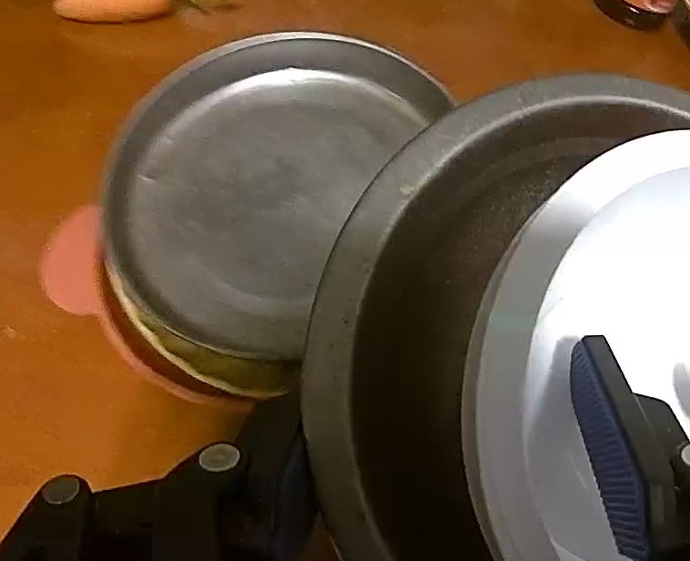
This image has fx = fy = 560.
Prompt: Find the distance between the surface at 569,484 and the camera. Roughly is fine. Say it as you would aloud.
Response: eleven centimetres

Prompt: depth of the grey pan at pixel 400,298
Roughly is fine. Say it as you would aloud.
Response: eleven centimetres

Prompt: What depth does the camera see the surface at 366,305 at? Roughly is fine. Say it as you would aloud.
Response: ten centimetres

